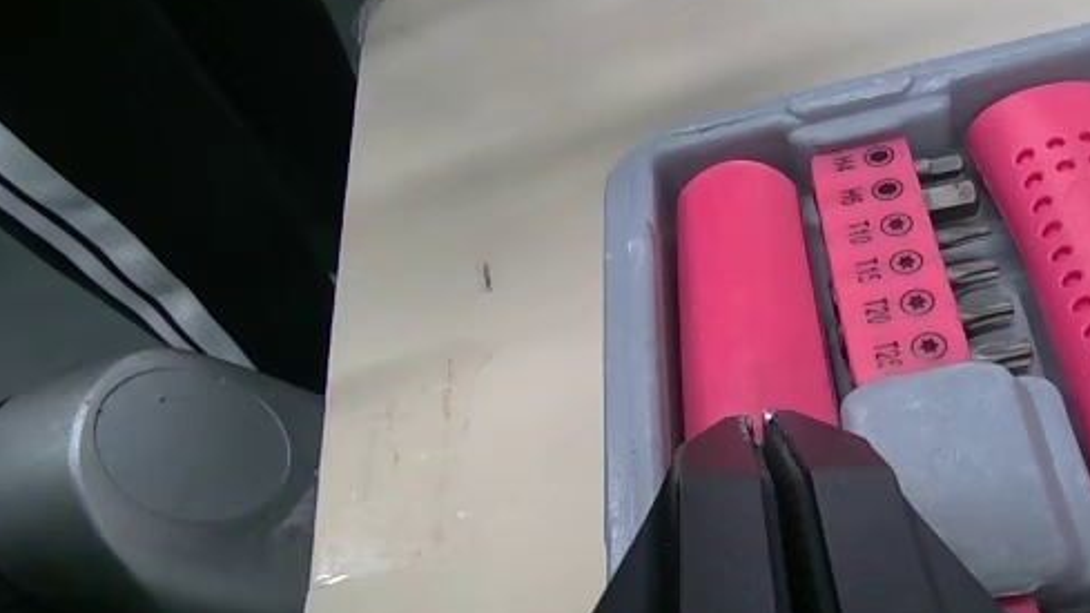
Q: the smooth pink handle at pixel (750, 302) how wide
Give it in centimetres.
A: 2.1cm
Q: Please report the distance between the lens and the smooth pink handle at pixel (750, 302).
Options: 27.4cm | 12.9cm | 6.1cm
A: 12.9cm
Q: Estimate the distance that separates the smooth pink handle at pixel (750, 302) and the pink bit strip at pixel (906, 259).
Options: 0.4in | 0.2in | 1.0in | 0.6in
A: 1.0in
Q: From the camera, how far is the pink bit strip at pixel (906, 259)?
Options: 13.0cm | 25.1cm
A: 13.0cm
